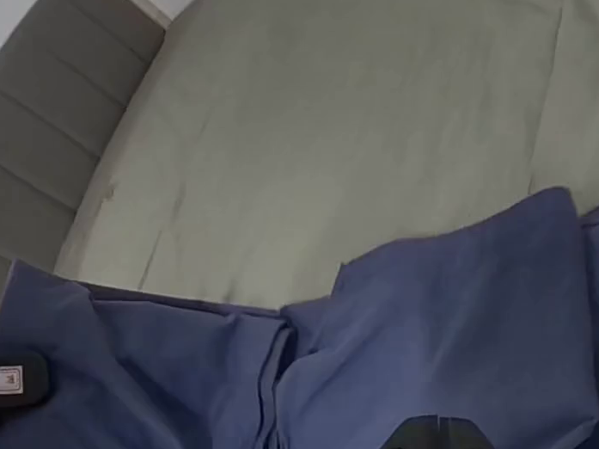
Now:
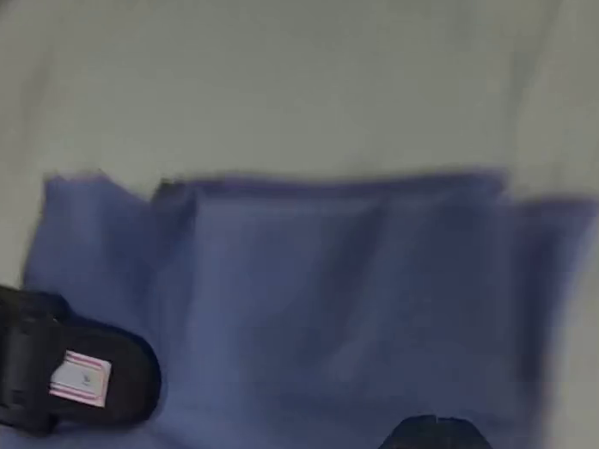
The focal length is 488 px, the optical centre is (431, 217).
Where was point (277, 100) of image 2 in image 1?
[369, 187]
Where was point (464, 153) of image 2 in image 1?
[501, 195]
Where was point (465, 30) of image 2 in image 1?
[488, 103]
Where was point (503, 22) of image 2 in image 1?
[513, 89]
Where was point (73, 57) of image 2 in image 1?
[202, 183]
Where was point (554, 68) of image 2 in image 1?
[554, 115]
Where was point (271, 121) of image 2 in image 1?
[368, 204]
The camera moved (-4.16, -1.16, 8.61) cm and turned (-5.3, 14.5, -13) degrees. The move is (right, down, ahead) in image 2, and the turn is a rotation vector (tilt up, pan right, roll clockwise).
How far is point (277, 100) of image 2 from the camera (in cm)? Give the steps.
Match in image 1: (369, 187)
Lens distortion: too large to triangulate
Depth ~ 25.4 cm
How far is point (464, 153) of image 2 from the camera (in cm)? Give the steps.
Match in image 1: (501, 195)
Lens distortion: small
Corrected for the turn = (501, 195) rotated by (5.3, -14.5, 13) degrees = (386, 152)
Parallax in x = 386 - 464 = -78 px
Pixels from centre = 386 - 431 = -45 px
Depth = (focal length * move right - pixels from centre * move ahead) / parallax = (488 * (-4.16) - (-45) * 8.61) / (-78) = (-2030.08 - (-387.45)) / (-78) = -1642.63 / (-78) = 21.1 cm
